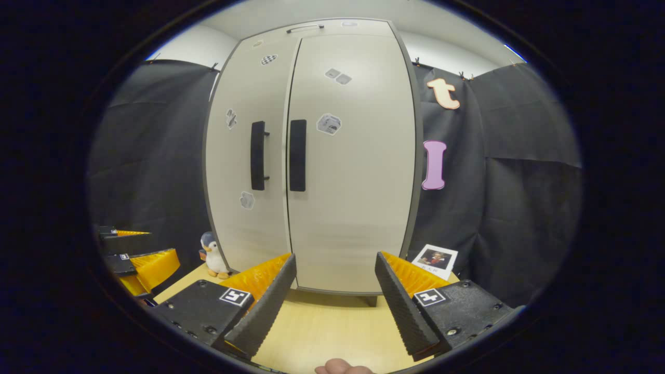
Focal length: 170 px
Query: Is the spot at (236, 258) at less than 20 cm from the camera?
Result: nope
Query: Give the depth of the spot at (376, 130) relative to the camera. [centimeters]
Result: Depth: 27.5 cm.
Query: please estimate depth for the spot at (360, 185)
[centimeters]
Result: Roughly 30.4 cm.
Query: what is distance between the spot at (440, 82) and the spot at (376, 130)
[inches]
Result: Estimated: 34.2 in.
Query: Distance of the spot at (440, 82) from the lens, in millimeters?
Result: About 609 mm.
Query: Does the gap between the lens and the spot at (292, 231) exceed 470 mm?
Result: nope
